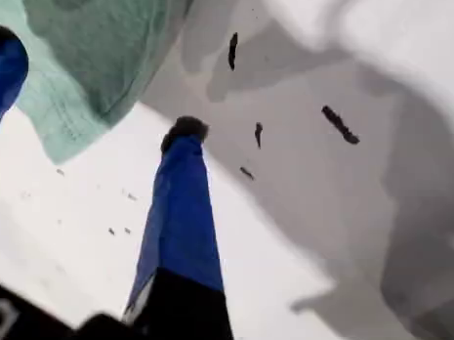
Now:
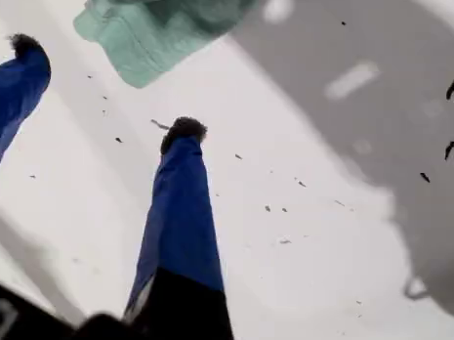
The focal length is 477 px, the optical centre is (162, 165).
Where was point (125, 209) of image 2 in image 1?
out of view
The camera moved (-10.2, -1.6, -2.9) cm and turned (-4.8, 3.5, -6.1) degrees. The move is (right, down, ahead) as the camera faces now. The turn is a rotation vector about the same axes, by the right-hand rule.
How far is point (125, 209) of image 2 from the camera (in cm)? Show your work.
Match in image 1: out of view, so can't triangulate
Estimated depth ≈ 30.9 cm
